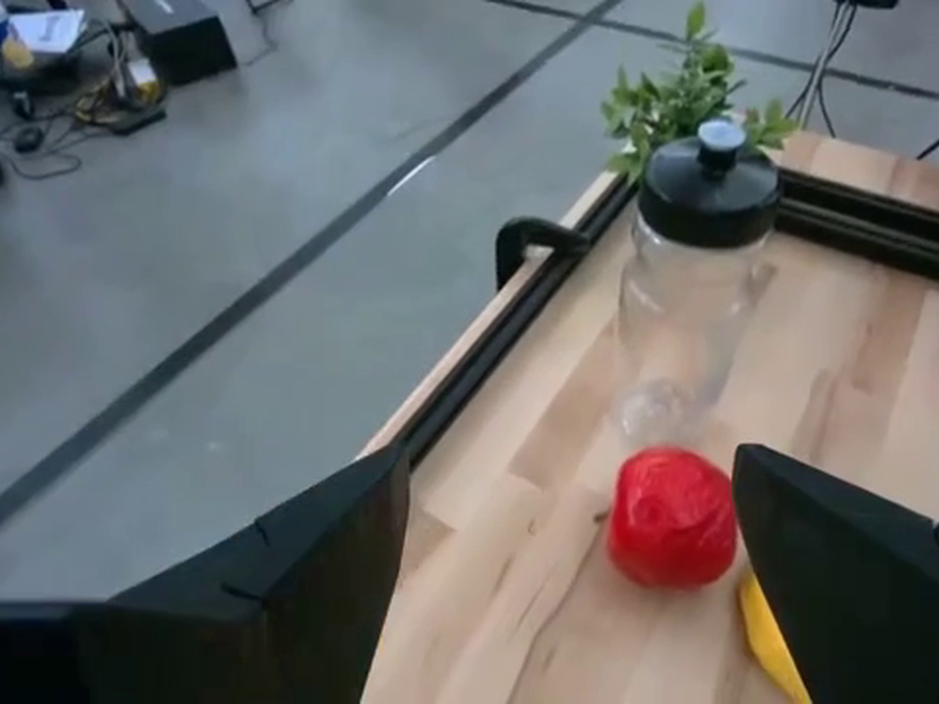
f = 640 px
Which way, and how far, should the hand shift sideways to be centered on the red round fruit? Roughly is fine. Roughly 7 cm to the right for the red round fruit.
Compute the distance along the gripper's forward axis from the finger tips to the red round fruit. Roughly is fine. 19 cm ahead.
